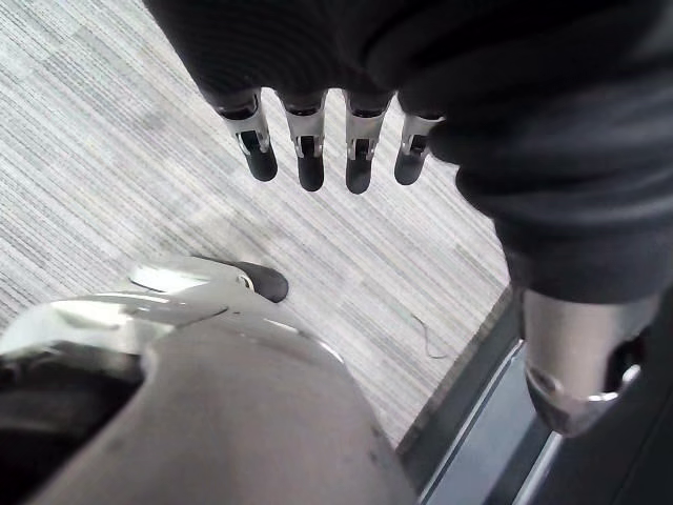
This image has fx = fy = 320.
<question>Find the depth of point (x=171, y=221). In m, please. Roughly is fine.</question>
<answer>0.53 metres</answer>
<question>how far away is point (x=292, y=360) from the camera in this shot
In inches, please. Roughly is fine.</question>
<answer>5 inches</answer>
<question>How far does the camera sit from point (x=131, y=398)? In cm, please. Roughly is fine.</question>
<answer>9 centimetres</answer>
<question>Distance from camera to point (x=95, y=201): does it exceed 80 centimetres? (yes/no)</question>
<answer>No</answer>
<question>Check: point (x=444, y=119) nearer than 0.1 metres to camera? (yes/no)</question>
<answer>Yes</answer>
